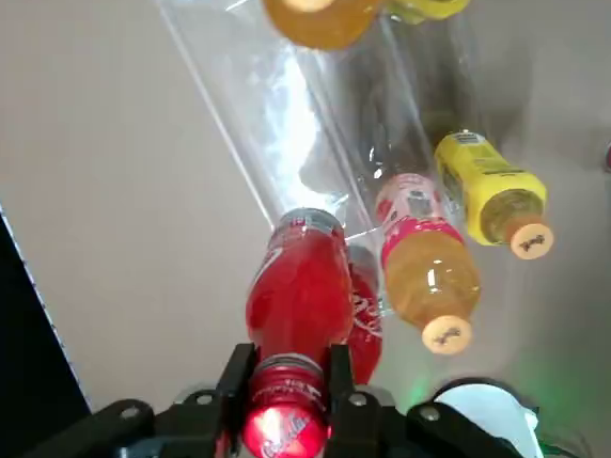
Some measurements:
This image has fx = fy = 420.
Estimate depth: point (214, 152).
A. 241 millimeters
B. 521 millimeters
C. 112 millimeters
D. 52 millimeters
B
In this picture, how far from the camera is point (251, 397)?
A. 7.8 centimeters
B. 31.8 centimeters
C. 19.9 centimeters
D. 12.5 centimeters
D
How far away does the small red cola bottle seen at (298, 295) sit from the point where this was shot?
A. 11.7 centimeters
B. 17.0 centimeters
B
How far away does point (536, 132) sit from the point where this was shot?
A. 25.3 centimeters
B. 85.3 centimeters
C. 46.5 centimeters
C
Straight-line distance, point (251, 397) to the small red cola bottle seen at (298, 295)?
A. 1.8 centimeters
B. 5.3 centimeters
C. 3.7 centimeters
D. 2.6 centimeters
B
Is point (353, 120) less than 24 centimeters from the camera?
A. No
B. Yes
A
